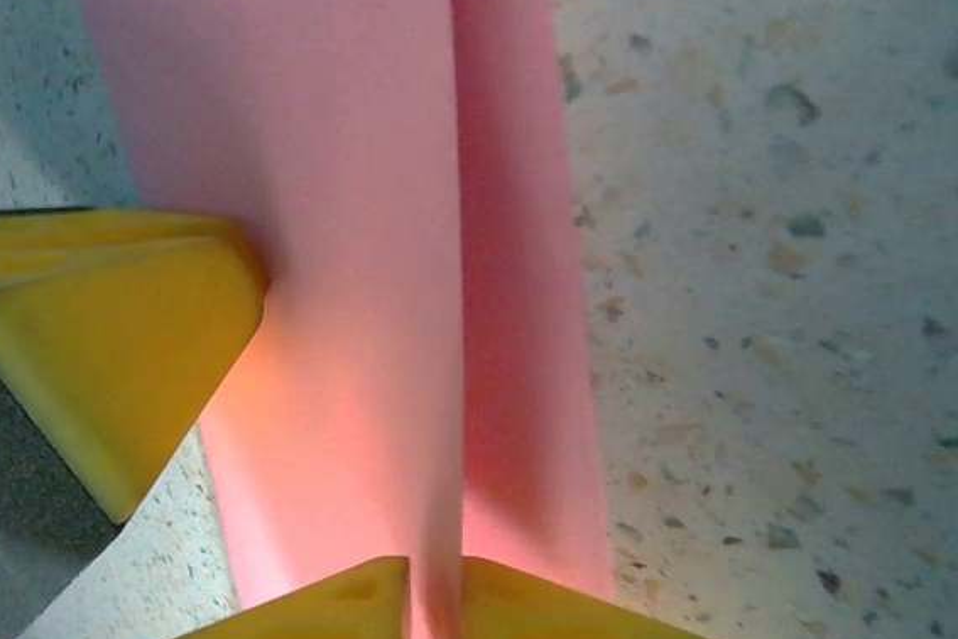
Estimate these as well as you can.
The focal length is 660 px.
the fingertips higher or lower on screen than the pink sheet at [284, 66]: lower
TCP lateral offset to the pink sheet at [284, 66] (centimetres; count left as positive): +2.1
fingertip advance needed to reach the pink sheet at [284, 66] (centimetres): 3.7
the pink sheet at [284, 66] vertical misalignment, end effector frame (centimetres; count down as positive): -6.6
